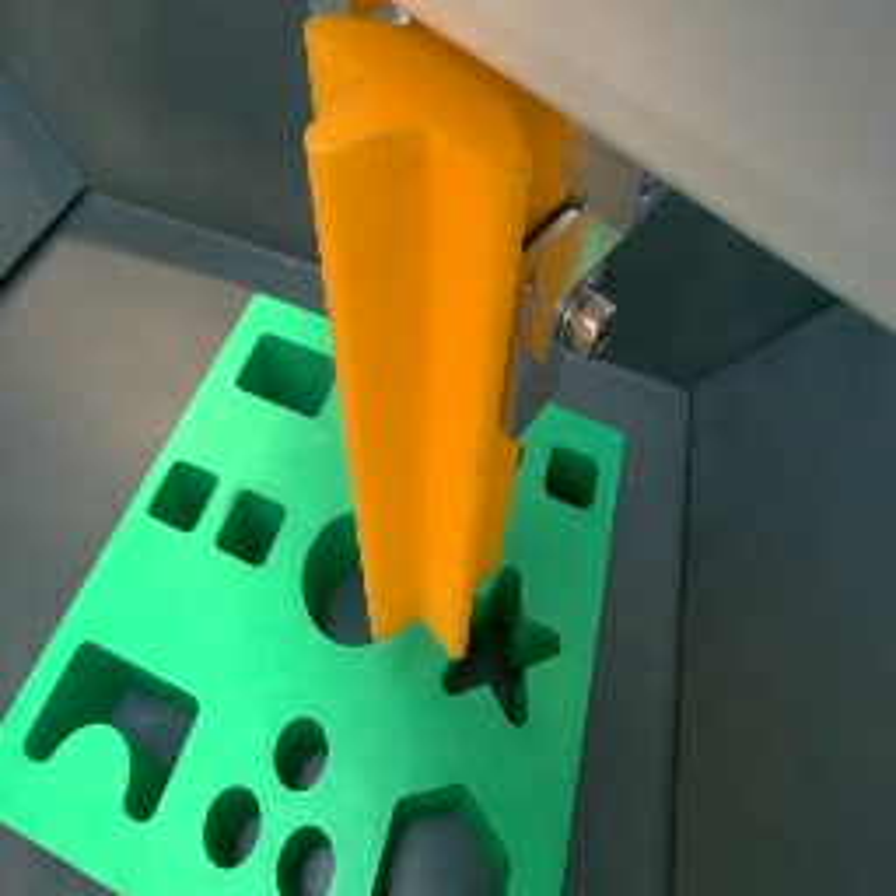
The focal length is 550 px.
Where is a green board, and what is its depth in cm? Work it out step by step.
Pixel: (208, 715)
Endpoints: (100, 559), (578, 742)
Size in the image = sqrt((578 - 100)**2 + (742 - 559)**2) = 512 px
Real size ~ 22.7 cm
Depth = focal length * real size / size in the image = 550 * 22.7 / 512 = 24.4 cm
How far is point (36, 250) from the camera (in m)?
0.418
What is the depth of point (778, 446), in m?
0.307
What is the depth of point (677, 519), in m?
0.337
